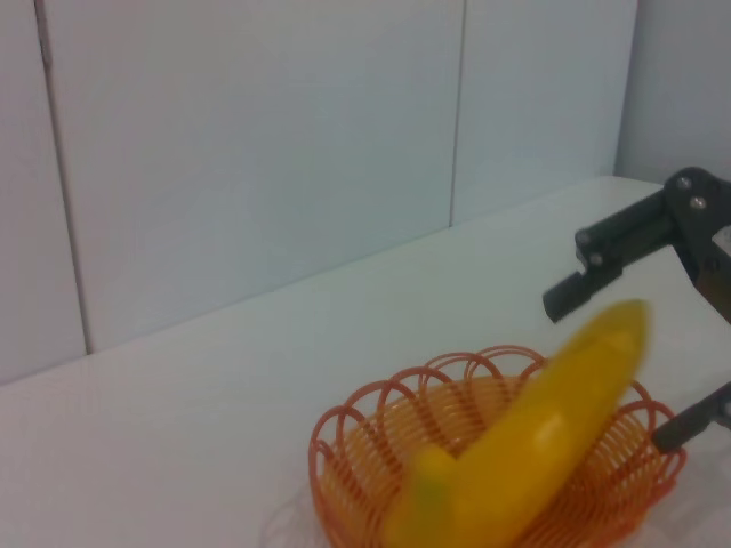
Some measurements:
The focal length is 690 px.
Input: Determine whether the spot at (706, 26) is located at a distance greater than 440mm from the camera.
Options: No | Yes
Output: Yes
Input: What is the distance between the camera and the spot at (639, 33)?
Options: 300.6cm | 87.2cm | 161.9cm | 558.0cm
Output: 87.2cm
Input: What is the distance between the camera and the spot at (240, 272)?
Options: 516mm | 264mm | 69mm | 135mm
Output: 516mm
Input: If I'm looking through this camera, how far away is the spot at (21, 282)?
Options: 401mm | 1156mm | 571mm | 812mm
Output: 401mm
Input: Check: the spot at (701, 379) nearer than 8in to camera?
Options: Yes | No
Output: No
